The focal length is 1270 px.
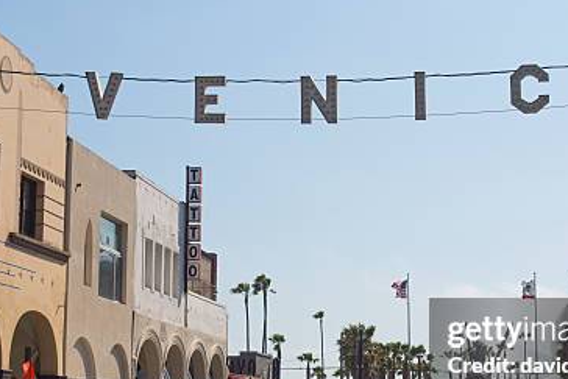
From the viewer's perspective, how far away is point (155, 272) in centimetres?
4656

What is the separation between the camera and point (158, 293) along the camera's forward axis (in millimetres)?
46588

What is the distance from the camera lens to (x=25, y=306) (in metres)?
32.9

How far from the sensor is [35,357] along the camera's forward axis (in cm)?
3646

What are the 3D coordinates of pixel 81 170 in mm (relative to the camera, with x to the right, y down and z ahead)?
(-6042, -553, 38498)

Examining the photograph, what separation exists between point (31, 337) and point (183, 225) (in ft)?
45.9

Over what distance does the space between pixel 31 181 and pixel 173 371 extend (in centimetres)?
1664

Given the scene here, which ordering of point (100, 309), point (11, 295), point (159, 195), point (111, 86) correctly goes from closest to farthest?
1. point (111, 86)
2. point (11, 295)
3. point (100, 309)
4. point (159, 195)

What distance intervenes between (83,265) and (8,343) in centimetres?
739

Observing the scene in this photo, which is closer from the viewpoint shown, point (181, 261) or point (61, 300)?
point (61, 300)

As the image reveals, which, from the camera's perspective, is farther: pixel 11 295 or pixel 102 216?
pixel 102 216

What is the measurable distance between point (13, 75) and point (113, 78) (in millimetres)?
12006

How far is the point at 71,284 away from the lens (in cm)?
3678

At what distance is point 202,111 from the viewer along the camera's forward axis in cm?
2114

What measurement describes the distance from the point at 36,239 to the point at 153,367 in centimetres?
1314

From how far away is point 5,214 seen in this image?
1255 inches

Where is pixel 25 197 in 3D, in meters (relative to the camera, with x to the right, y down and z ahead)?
(-6.88, 0.22, 34.34)

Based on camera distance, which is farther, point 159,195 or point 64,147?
point 159,195

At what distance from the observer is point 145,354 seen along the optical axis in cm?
4587

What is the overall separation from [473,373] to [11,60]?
79.3 feet

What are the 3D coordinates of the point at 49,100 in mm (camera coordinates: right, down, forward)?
(-6410, -2423, 35269)

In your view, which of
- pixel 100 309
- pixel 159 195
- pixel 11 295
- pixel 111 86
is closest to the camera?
pixel 111 86

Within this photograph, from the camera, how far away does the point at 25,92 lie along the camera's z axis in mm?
33468
